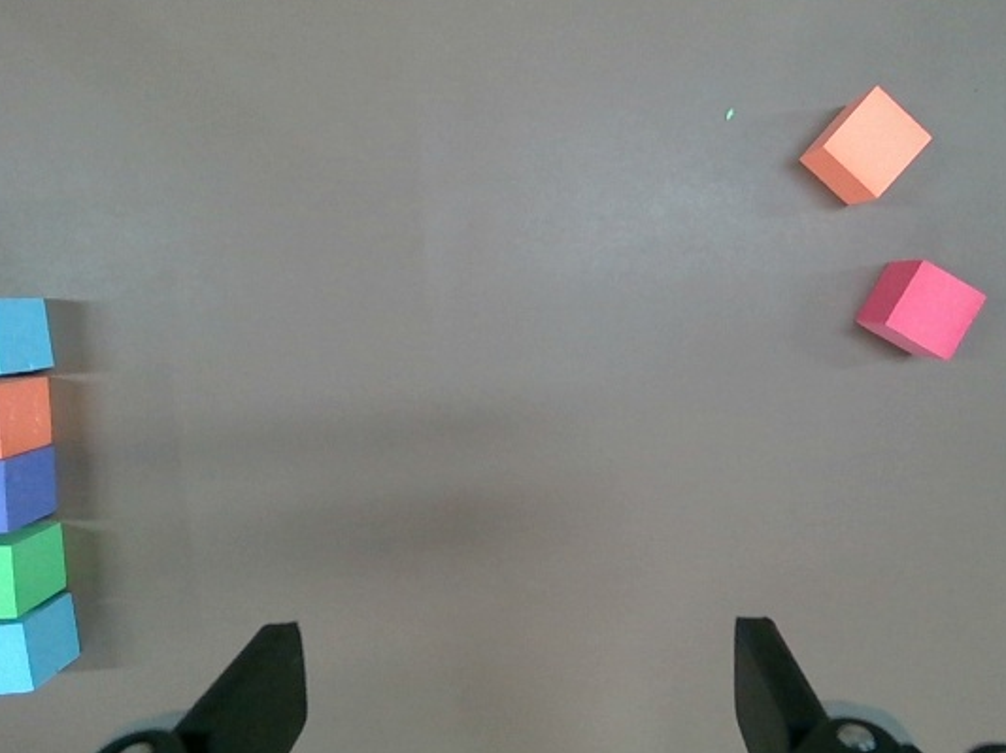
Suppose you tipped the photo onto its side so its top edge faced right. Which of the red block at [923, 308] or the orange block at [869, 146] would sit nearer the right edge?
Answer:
the orange block
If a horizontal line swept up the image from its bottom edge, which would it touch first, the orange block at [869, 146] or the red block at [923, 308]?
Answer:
the red block
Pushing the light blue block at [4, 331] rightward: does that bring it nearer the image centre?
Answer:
yes
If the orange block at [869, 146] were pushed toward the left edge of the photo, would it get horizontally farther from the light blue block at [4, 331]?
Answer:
no
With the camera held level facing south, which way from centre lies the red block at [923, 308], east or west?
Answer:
west
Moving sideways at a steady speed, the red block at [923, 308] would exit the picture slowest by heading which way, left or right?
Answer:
left
